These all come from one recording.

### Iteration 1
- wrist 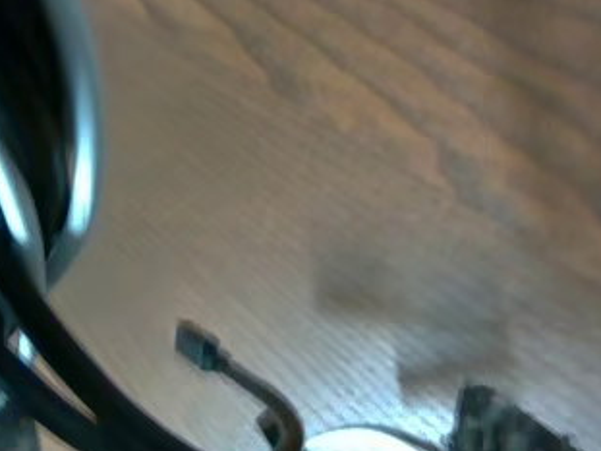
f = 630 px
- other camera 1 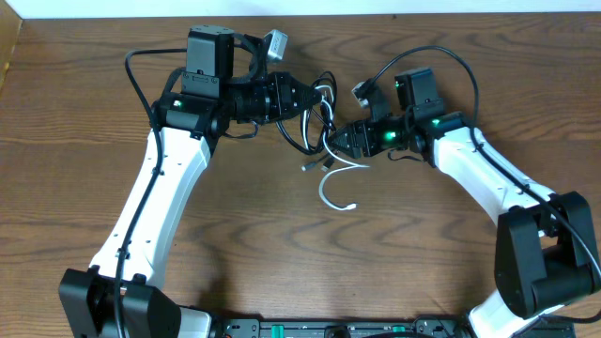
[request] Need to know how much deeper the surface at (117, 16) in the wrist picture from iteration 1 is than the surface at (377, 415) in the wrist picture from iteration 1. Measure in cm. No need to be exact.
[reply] 11 cm
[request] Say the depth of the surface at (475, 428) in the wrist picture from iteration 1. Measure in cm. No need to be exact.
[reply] 9 cm

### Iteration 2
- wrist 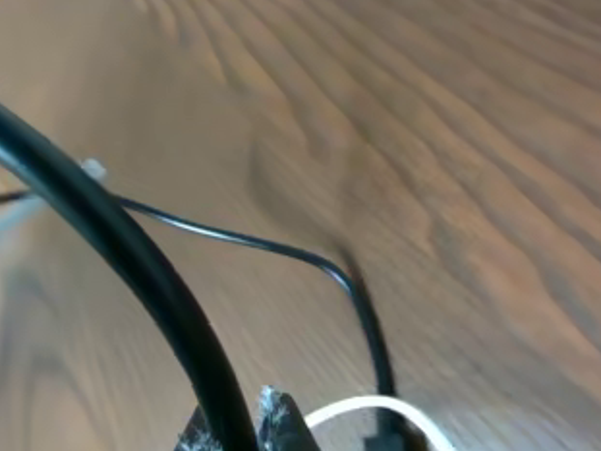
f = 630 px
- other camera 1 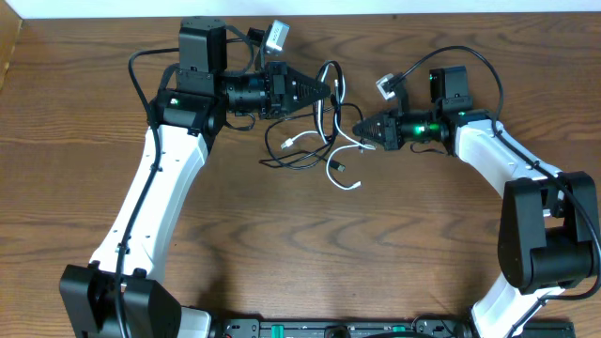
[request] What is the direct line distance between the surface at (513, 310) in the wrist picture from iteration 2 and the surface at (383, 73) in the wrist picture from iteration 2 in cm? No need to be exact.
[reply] 12 cm
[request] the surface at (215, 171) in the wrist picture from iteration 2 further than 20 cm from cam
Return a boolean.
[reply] True
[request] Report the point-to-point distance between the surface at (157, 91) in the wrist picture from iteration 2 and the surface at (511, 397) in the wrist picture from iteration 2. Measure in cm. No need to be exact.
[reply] 29 cm
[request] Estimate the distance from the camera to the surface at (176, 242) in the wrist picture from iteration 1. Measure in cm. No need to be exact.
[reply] 27 cm
